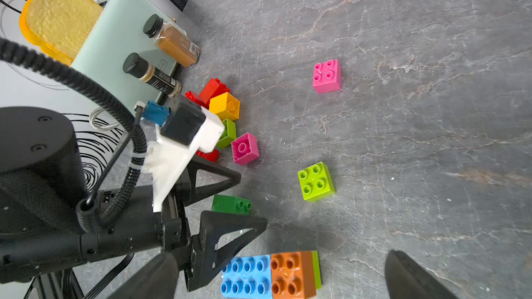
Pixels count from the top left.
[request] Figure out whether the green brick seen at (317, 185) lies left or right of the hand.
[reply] right
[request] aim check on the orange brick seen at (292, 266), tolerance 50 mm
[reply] no
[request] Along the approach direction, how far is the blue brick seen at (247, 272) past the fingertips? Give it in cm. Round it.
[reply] roughly 8 cm
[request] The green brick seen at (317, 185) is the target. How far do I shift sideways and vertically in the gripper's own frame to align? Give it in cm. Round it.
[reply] right: 4 cm; down: 6 cm
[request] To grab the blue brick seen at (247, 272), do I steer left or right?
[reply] left
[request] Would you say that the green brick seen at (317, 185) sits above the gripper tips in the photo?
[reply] yes
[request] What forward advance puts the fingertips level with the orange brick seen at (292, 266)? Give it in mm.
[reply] roughly 66 mm
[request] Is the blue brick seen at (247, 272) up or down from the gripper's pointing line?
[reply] down
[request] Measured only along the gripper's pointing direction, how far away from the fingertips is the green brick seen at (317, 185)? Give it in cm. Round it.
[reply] roughly 13 cm
